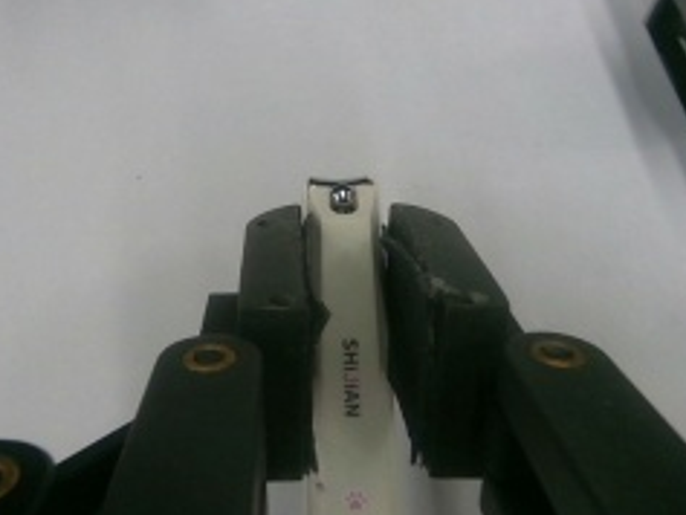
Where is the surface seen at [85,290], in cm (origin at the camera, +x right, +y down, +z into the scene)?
(-6.4, 0.8, 15.1)

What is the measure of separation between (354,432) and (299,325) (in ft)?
0.08

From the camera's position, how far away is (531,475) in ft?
0.24

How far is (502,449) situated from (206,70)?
127mm

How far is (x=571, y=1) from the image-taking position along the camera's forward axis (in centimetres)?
14.9

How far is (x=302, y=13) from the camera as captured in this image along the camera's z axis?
0.539ft

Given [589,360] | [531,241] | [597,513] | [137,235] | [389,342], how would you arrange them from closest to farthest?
[597,513] < [589,360] < [389,342] < [531,241] < [137,235]

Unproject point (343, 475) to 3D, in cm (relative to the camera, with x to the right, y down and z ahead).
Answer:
(0.0, 3.2, 9.1)

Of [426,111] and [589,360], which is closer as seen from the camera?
[589,360]

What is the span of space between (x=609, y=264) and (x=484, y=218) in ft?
0.09

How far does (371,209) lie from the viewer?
0.347ft

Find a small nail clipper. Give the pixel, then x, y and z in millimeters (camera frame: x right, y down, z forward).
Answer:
(348, 363), at (1, 16, 98)

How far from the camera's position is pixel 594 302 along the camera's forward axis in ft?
0.41

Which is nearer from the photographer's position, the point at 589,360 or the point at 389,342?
the point at 589,360

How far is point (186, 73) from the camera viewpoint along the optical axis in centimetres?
16.6

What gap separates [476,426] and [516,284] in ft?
0.18

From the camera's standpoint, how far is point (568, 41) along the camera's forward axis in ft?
0.48

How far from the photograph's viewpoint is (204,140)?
6.23 inches
